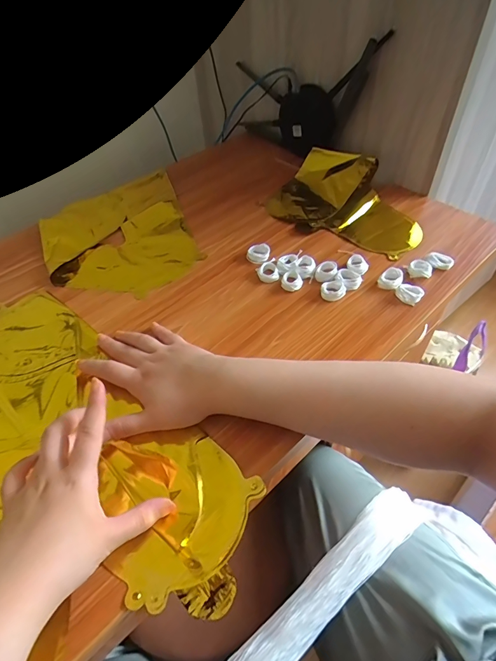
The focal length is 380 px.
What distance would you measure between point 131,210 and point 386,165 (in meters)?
0.44

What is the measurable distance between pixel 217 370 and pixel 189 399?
0.122 ft

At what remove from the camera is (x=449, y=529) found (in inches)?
22.95

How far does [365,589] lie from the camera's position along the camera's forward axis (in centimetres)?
44.7

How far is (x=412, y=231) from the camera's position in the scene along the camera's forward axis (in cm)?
58.3

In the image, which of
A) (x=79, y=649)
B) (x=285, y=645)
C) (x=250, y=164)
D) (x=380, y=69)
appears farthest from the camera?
(x=250, y=164)

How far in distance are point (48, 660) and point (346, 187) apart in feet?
2.14

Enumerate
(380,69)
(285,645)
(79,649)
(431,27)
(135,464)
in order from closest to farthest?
(79,649) < (135,464) < (285,645) < (431,27) < (380,69)

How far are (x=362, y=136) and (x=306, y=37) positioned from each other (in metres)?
0.18

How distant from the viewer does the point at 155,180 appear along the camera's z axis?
70.4cm

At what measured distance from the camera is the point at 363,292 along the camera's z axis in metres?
0.47

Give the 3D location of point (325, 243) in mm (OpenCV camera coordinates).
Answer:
(114, -129, 562)

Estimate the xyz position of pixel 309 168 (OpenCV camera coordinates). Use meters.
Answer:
(0.110, -0.292, 0.687)

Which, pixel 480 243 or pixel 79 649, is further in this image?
pixel 480 243

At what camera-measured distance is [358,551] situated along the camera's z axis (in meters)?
0.46

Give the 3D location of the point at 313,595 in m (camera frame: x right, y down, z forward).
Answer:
(0.076, 0.307, 0.443)

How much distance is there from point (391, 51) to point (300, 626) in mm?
751

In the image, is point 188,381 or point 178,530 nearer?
point 178,530

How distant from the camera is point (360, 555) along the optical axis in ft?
1.51

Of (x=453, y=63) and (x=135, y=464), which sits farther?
(x=453, y=63)

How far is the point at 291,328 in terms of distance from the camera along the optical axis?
0.45 meters

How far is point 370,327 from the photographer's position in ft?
1.44

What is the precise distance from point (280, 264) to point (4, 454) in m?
0.38
